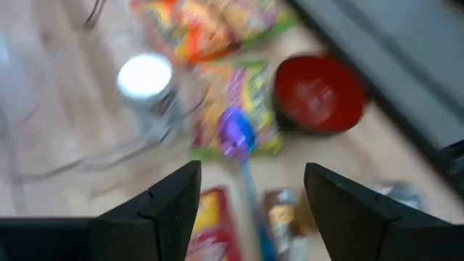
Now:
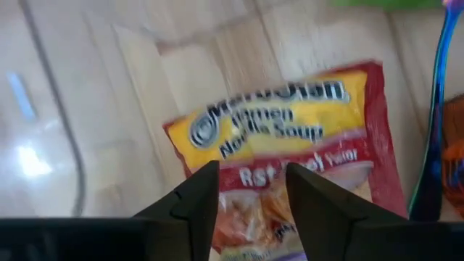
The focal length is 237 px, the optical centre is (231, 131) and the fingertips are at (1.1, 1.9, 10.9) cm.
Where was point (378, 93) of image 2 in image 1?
[226, 203]
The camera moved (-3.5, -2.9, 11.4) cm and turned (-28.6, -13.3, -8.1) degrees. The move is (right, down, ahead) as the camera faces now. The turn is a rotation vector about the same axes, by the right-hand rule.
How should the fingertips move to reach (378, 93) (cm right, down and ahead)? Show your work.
In image 1: (226, 203)
Lens distortion: small
Corrected for the turn = (226, 203) rotated by (28.6, 13.3, 8.1) degrees = (281, 85)
Shift in x = 281 - 378 = -97 px
Pixels from centre = 281 - 231 = 50 px
Depth = (focal length * move right - pixels from centre * move ahead) / shift = (237 * (-3.5) - 50 * 11.4) / (-97) = (-829.5 - 570) / (-97) = -1399.5 / (-97) = 14.4 cm
Right of the camera = (x - centre x) * depth / focal length = (378 - 231) * 14.4 / 237 = 8.9 cm
Down from the camera = (y - centre y) * depth / focal length = (93 - 131) * 14.4 / 237 = -2.3 cm
Offset = (right, down, depth) - fingertips = (8.9, -2.3, 14.4) - (1.1, 1.9, 10.9) = (7.8, -4.2, 3.5) cm
Would closing now pinch that exact spot? no
